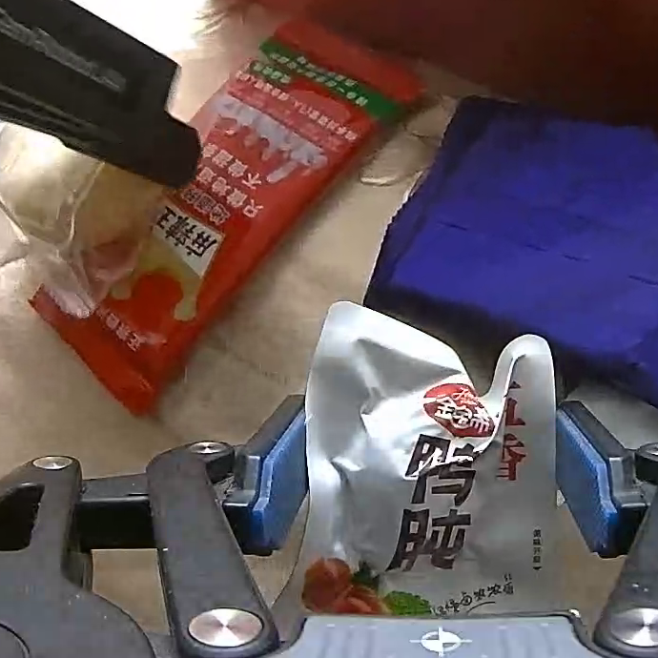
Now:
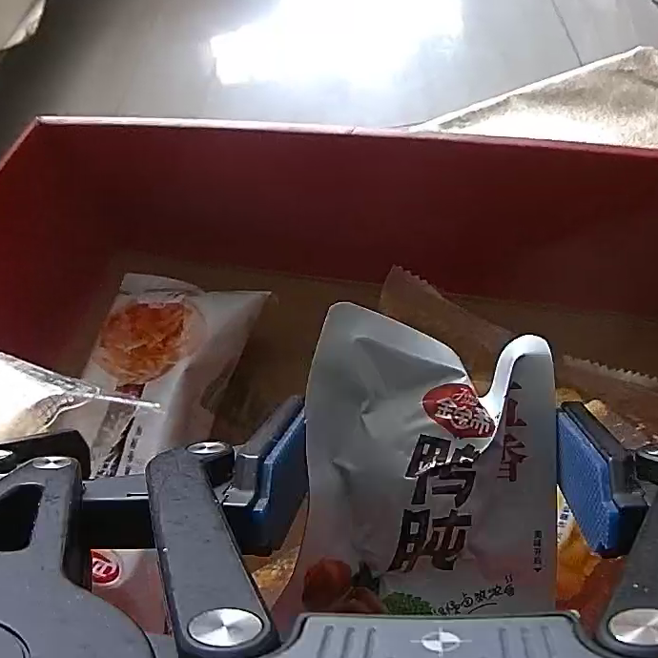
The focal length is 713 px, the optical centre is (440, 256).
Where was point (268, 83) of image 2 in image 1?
out of view
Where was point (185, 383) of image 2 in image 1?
out of view
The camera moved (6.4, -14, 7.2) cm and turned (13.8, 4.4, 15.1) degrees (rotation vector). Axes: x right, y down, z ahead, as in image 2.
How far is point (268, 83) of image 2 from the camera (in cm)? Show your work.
Same point in image 1: out of view, so can't triangulate
Estimated depth ≈ 82.2 cm
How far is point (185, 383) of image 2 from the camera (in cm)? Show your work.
Same point in image 1: out of view, so can't triangulate
Estimated depth ≈ 20.7 cm
